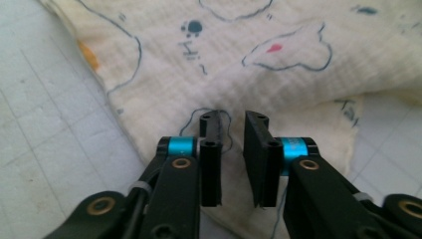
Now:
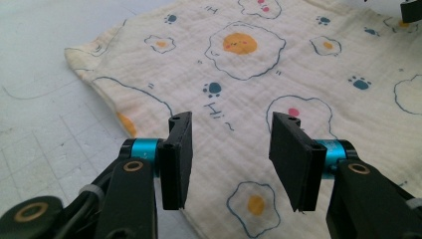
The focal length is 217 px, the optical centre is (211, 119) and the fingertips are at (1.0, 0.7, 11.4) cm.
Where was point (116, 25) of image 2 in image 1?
out of view
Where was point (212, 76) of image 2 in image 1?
[194, 13]
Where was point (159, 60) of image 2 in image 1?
out of view
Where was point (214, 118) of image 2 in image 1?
[188, 59]
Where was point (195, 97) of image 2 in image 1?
[171, 34]
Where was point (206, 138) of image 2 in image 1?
[175, 80]
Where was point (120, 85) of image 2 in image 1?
[84, 8]
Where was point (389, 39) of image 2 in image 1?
out of view
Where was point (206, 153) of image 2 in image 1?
[172, 95]
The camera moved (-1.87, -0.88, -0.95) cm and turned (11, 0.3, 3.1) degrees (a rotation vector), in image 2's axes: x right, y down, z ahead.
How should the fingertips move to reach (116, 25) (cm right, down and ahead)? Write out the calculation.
Match in image 1: out of view, so can't triangulate
Depth by eye ≈ 23.7 cm
Right of the camera = (x - centre x) · depth / focal length = (116 - 211) · 23.7 / 217 = -10.4 cm
Down from the camera = (y - centre y) · depth / focal length = (25 - 119) · 23.7 / 217 = -10.3 cm
From the fingertips = (right, down, depth) - fingertips = (-10.4, -10.3, 23.7) - (1.0, 0.7, 11.4) = (-11.4, -11.0, 12.3) cm
Between the fingers? no
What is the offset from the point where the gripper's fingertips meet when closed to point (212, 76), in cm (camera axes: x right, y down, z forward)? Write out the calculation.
Match in image 1: (194, 13)
Lens distortion: small
Without the rotation = (194, 13) rotated by (-11, -0.3, -3.1) degrees = (190, 62)
Shift in x = 190 - 212 = -22 px
Pixels from centre = 190 - 211 = -21 px
Depth = (focal length · move right - pixels from centre · move ahead) / shift = (217 · (-1.87) - (-21) · (-0.95)) / (-22) = (-405.79 - 19.95) / (-22) = -425.74 / (-22) = 19.4 cm
Right of the camera = (x - centre x) · depth / focal length = (212 - 211) · 19.4 / 217 = 0.1 cm
Down from the camera = (y - centre y) · depth / focal length = (76 - 119) · 19.4 / 217 = -3.8 cm
From the fingertips = (right, down, depth) - fingertips = (0.1, -3.8, 19.4) - (1.0, 0.7, 11.4) = (-0.9, -4.5, 8.0) cm
Between the fingers? no
